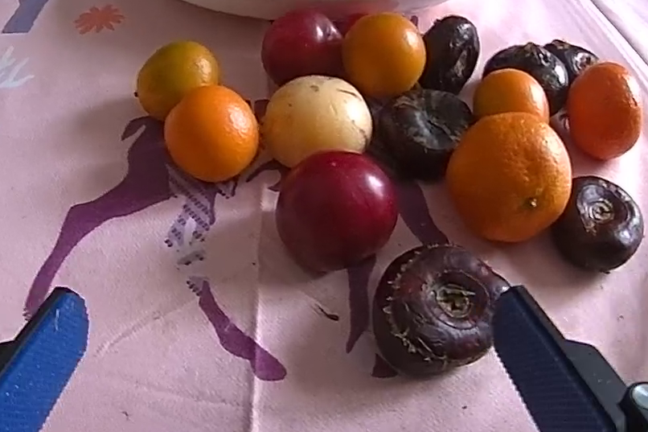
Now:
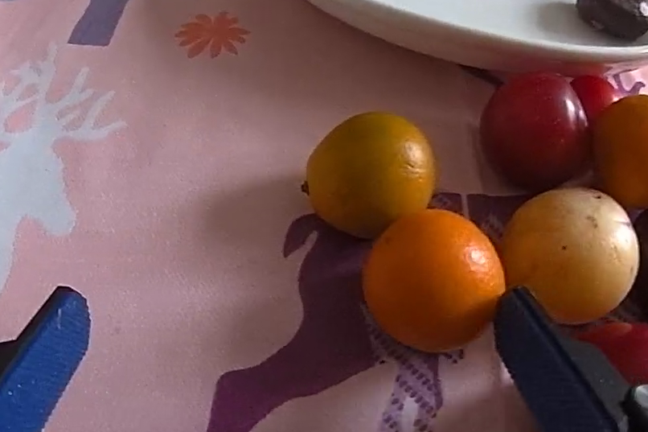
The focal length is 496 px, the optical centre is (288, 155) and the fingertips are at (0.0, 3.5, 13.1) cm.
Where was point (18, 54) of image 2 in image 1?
out of view
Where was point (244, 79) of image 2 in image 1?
[117, 44]
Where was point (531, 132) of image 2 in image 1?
[289, 45]
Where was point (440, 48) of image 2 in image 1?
[255, 8]
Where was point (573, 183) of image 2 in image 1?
[315, 74]
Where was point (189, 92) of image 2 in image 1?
[78, 55]
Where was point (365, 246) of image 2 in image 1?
[166, 118]
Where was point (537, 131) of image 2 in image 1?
[292, 43]
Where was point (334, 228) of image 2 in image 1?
[155, 120]
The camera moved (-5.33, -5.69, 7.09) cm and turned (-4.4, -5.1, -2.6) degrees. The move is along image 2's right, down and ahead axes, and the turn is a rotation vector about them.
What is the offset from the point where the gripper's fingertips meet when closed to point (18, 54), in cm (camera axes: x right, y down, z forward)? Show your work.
In image 1: out of view, so can't triangulate
Depth by eye ≈ 21.5 cm
Right of the camera ≈ -13.3 cm
Down from the camera ≈ -5.0 cm
From the fingertips = (right, down, depth) − fingertips = (-13.3, -5.0, 21.5) − (0.0, 3.5, 13.1) = (-13.3, -8.5, 8.4) cm
Would the fingertips close on that exact spot? no
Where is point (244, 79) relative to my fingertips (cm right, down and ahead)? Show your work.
In image 1: (117, 44)
Lens distortion: too large to triangulate
Depth by eye ≈ 19.8 cm
Right of the camera = (x − centre x) × depth / focal length = (244 − 288) × 19.8 / 496 = -1.8 cm
Down from the camera = (y − centre y) × depth / focal length = (79 − 155) × 19.8 / 496 = -3.0 cm
From the fingertips = (right, down, depth) − fingertips = (-1.8, -3.0, 19.8) − (0.0, 3.5, 13.1) = (-1.8, -6.5, 6.7) cm
Would the fingertips close on that exact spot? no
